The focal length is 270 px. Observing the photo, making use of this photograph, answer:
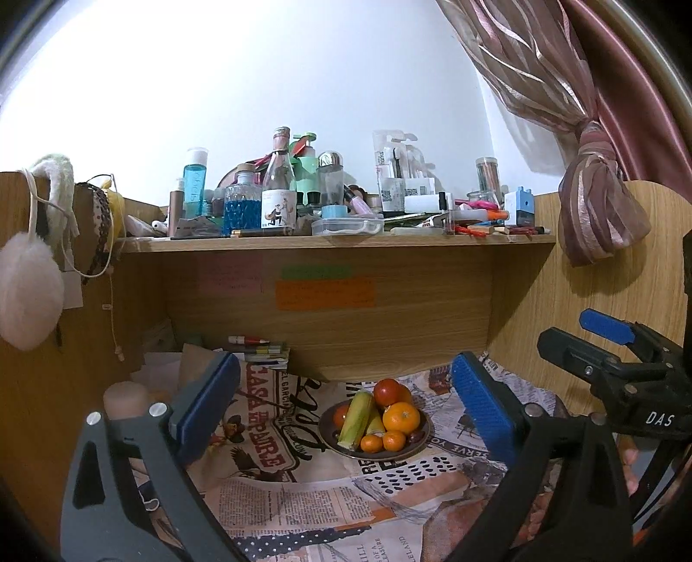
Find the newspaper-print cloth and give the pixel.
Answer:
(277, 510)

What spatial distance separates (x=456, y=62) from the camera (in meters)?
0.549

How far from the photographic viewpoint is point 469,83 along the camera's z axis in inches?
22.13

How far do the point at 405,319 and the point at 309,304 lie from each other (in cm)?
21.9

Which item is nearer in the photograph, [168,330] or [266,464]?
[266,464]

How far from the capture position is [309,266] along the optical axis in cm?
54.8

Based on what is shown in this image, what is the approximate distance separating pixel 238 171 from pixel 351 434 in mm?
439

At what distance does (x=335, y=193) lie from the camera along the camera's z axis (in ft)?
1.435

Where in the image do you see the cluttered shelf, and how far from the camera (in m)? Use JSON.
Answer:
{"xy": [346, 242], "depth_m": 0.332}

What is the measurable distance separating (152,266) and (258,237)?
321 millimetres

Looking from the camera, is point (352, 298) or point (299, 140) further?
point (352, 298)

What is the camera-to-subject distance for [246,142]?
507 millimetres

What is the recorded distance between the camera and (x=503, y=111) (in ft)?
1.673

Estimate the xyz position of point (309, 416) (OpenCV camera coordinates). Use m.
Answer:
(-0.073, 0.277, 0.483)

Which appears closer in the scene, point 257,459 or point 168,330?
point 257,459

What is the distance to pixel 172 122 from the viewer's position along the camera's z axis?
0.464m

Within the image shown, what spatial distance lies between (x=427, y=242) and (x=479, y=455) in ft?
1.148

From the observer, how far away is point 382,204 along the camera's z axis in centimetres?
48.7

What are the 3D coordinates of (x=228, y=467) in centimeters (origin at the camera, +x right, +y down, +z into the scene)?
(-17.8, 28.6, 29.6)
